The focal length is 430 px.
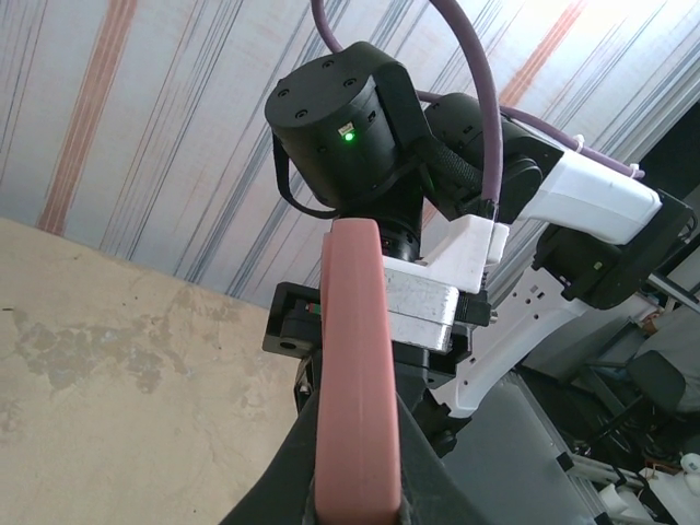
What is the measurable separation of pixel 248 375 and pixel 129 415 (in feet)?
0.548

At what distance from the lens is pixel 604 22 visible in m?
0.632

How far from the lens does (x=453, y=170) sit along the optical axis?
8.38 inches

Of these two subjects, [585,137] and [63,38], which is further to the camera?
[585,137]

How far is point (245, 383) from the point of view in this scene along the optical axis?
565 millimetres

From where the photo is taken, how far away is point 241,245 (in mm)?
721

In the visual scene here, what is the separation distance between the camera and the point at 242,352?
0.608 metres

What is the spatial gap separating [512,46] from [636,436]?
9.463 ft

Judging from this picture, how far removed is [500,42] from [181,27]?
44.5 centimetres

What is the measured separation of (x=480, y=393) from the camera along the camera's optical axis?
50.0 centimetres

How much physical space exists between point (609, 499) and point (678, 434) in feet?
7.364

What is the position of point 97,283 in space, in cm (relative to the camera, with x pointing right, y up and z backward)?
(-32.7, -3.2, -55.8)

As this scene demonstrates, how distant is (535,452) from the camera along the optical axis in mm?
832

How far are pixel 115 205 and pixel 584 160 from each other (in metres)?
0.623

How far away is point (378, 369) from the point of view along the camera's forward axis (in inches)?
2.90

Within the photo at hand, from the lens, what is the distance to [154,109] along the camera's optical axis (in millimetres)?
585

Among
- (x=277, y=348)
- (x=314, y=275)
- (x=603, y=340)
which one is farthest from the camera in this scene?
(x=603, y=340)

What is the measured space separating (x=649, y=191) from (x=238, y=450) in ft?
1.591

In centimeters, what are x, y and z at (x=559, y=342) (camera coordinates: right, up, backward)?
(150.0, -58.3, -297.3)

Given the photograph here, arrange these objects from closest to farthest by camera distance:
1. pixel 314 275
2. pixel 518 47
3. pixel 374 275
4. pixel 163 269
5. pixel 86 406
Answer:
1. pixel 374 275
2. pixel 86 406
3. pixel 518 47
4. pixel 163 269
5. pixel 314 275

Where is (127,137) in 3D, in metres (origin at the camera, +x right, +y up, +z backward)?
(-0.308, 0.173, -0.597)

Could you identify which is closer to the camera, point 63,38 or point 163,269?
point 63,38

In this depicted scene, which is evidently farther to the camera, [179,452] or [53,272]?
[53,272]
